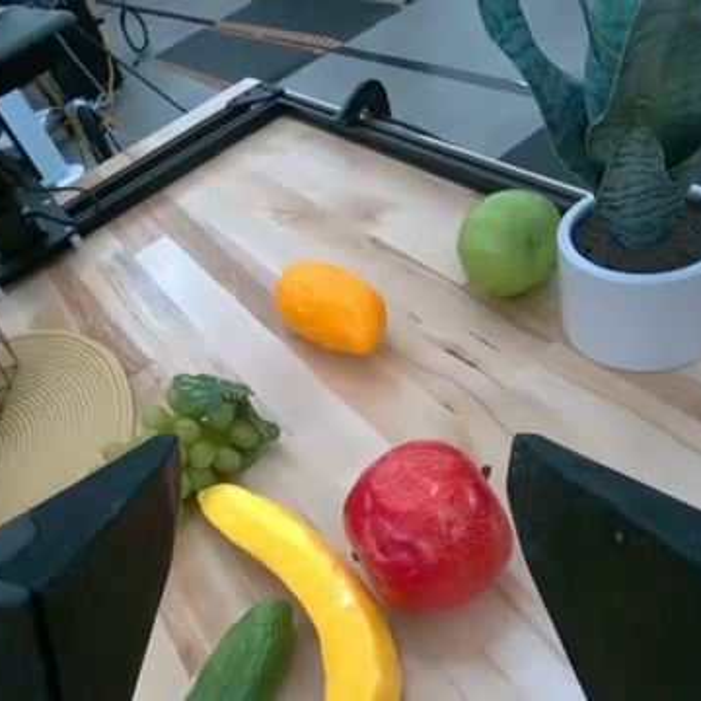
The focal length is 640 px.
Once the image is turned upside down by a half-turn rotation, is the red apple at 427,526 on the right or left of the yellow banana?
A: left
B: right
Answer: A
Suppose a depth-based mist overlay is applied to the picture. Which of the red apple at 427,526 or the orange-yellow fruit at 332,308 would be hidden less by the mist?
A: the red apple
B: the orange-yellow fruit
Answer: A
After turning this image a quarter turn clockwise, is the yellow banana below or above the green apple at 509,250?
A: above
B: below
Answer: A
A person stands across from the camera looking straight at it. To that person, is the red apple at 427,526 on the left or right side of the green cucumber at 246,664?
A: left
B: right
Answer: A
A scanner reads this picture one horizontal line at a time, beginning with the top line. Which of the orange-yellow fruit at 332,308 or the yellow banana does it reach first?
A: the yellow banana
B: the orange-yellow fruit
Answer: B
Does the left half of the photo contain less or more of the green apple at 509,250 than the right half?
A: less
B: more
Answer: A
